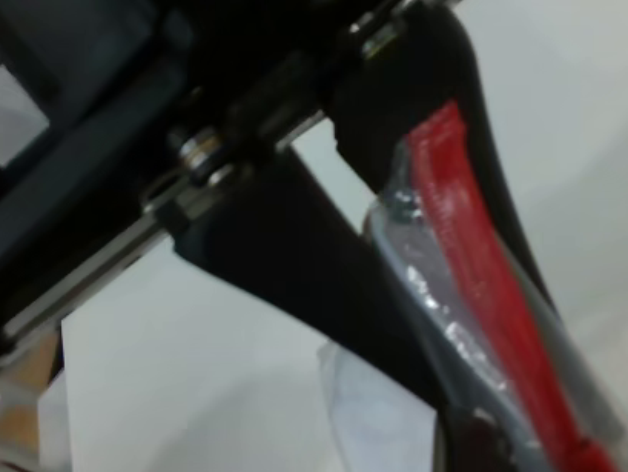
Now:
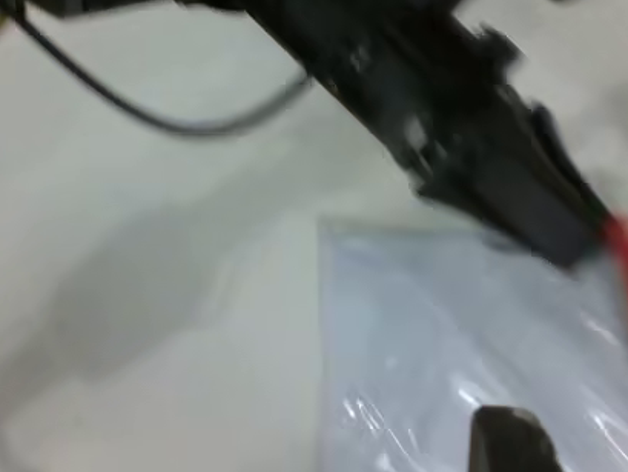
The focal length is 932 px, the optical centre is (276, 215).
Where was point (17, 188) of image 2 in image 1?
hidden
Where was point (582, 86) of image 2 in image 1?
out of view
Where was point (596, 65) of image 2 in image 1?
out of view
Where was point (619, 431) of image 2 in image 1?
out of view
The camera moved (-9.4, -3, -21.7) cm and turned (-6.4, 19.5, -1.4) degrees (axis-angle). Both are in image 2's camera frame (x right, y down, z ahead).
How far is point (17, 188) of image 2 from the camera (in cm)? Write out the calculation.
Match in image 1: hidden, so can't triangulate
Estimated depth: about 75.2 cm
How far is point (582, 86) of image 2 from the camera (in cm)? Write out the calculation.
Match in image 1: out of view, so can't triangulate
Estimated depth: about 53.3 cm
